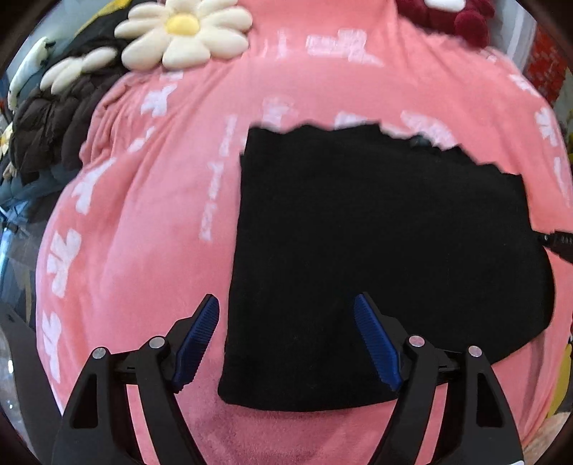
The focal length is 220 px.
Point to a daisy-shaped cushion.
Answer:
[182, 32]

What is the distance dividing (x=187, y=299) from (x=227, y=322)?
4.1 cm

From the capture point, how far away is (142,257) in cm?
18.6

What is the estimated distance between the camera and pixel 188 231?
0.19m

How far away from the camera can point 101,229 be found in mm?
242

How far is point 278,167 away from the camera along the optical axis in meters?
0.20

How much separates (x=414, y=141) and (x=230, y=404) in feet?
1.09

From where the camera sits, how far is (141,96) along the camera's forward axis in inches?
14.94

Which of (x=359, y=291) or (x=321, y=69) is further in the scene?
(x=321, y=69)

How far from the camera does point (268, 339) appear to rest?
142mm

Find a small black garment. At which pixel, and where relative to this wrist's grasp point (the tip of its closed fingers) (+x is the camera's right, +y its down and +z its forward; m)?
(376, 258), offset (0.069, -0.022, 0.032)

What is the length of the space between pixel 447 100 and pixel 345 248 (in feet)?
1.76

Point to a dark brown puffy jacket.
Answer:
(47, 121)

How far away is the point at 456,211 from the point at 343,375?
19.0 centimetres

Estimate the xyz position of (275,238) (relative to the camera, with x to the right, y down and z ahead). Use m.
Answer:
(-0.009, -0.002, 0.174)

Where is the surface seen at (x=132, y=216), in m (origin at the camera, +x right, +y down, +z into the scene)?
(-0.186, -0.029, 0.220)

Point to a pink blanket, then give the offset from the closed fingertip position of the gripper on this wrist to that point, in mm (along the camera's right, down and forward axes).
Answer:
(150, 222), offset (-145, -55, 74)

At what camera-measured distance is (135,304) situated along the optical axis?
0.545 ft

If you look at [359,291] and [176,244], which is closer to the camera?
[359,291]

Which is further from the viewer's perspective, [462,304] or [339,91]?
[339,91]

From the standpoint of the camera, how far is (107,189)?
0.25 meters
